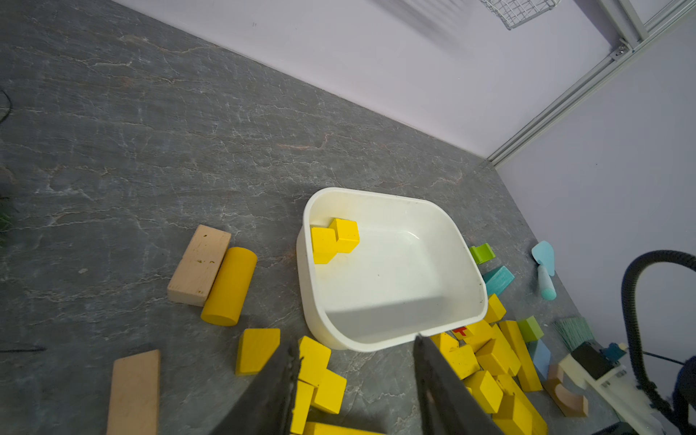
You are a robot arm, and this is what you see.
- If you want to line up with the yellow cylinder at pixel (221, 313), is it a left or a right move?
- left
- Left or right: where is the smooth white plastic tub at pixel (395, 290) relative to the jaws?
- right
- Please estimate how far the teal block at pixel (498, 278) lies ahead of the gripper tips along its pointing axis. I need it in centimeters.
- 26.6 cm
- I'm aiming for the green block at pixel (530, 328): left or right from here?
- right
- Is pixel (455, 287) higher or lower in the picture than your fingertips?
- higher
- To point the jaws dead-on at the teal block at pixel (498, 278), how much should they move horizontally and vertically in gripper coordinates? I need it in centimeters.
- 25.4 cm right, then 19.4 cm down
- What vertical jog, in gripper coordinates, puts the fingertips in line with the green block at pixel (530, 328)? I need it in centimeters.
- 24.6 cm down
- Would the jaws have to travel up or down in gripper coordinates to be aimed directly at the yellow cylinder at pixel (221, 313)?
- down
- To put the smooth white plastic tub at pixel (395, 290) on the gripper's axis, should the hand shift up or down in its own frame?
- down
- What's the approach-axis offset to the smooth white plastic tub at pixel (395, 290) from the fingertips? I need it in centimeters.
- 19.0 cm
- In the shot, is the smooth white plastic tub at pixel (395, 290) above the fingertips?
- yes
